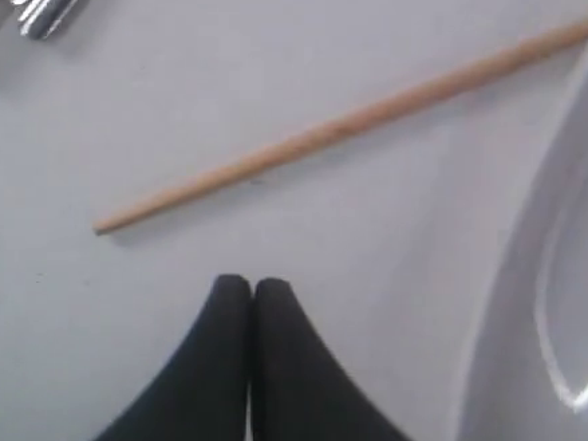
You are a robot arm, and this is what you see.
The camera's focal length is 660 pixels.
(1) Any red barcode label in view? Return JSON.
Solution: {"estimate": false}
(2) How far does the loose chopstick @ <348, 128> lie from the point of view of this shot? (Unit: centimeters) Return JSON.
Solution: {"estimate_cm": 23.2}
